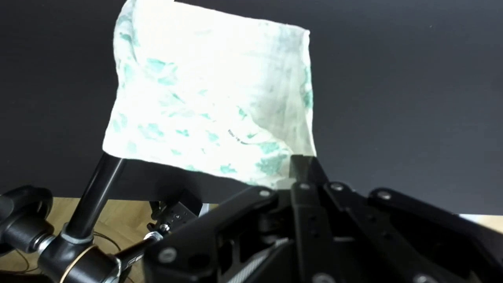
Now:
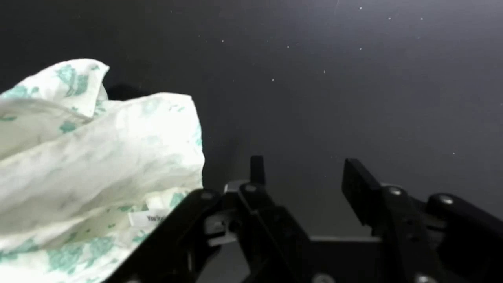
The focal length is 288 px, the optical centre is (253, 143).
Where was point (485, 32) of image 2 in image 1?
out of view
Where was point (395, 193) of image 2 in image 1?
on the gripper
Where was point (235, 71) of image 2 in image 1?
out of view
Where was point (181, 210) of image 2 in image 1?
on the gripper
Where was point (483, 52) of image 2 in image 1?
out of view
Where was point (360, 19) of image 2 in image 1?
out of view
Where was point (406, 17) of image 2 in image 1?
out of view
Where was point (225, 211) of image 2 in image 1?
on the gripper
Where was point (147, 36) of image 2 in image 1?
out of view
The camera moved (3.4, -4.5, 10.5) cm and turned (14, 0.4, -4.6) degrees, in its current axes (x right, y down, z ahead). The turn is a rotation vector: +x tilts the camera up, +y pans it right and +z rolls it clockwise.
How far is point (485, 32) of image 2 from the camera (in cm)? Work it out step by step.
Same point in image 1: out of view, so can't triangulate
Depth ≈ 23.1 cm
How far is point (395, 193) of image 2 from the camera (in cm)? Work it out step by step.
Same point in image 1: it moves with the camera, so can't triangulate
Depth ≈ 12.3 cm
